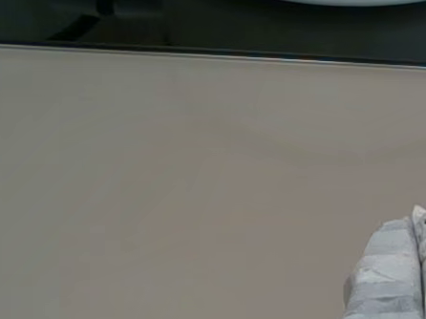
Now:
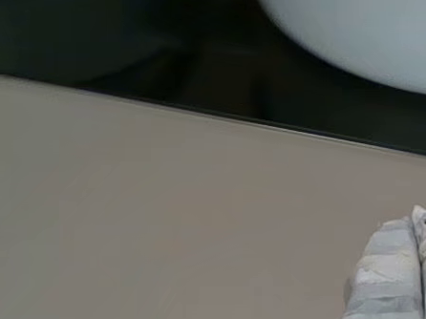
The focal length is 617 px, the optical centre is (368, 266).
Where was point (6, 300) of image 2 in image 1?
out of view
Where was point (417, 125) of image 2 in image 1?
[339, 35]
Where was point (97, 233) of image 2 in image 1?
out of view
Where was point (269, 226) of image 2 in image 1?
[193, 140]
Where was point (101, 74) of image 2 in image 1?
out of view
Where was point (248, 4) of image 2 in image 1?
out of view
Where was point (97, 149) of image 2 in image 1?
out of view
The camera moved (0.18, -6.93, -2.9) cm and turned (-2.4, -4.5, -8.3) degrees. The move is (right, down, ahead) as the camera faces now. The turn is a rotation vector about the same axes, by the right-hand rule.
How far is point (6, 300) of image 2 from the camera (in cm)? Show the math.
Match in image 1: out of view, so can't triangulate
Depth by eye ≈ 32.3 cm
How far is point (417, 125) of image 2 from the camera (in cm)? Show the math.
Match in image 1: (339, 35)
Lens distortion: small
Without the rotation = (339, 35) rotated by (2.4, 4.5, 8.3) degrees = (423, 6)
Disparity in y = 6 - 125 = -119 px
Pixels from centre = 6 - 266 = -260 px
Depth = (focal length × move down - pixels from centre × move ahead) / disparity = (617 × (-6.93) - (-260) × (-2.9)) / (-119) = (-4275.81 - 754) / (-119) = -5029.81 / (-119) = 42.3 cm
